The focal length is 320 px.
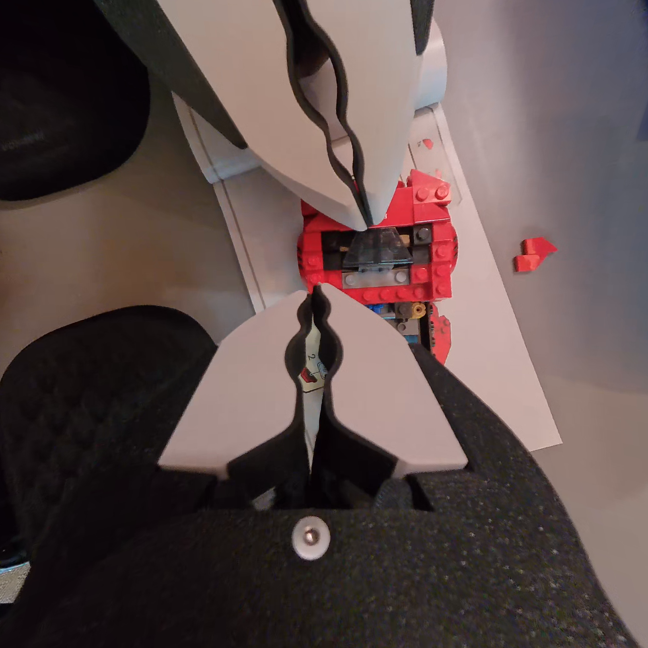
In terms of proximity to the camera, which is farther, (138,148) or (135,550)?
(138,148)

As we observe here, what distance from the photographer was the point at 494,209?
167 millimetres

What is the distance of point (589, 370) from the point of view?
0.166 meters

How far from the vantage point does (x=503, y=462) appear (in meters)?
0.066

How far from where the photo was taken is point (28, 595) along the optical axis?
4.7 centimetres

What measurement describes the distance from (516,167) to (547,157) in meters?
0.015

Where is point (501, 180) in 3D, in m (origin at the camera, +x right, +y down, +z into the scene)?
(0.091, -0.074, 0.166)

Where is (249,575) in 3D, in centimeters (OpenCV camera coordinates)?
(-1.1, 3.6, 4.6)

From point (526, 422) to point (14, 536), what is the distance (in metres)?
0.305

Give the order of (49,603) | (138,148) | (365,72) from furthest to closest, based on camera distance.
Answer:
(138,148), (365,72), (49,603)

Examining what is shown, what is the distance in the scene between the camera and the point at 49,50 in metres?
0.158

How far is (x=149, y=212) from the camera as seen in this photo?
177 millimetres

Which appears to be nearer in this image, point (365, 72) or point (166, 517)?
point (166, 517)

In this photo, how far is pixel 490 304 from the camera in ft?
0.550

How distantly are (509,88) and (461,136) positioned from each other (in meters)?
0.033

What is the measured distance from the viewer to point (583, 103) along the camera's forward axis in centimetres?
16.2

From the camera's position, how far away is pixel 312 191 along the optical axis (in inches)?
4.53

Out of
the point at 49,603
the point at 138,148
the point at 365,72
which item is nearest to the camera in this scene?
the point at 49,603

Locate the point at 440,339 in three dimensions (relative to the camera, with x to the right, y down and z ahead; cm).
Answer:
(5.9, 0.7, 16.7)

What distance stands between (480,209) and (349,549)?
169mm

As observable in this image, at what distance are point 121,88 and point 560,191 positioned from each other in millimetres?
234

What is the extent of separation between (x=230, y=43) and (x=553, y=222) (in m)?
0.165
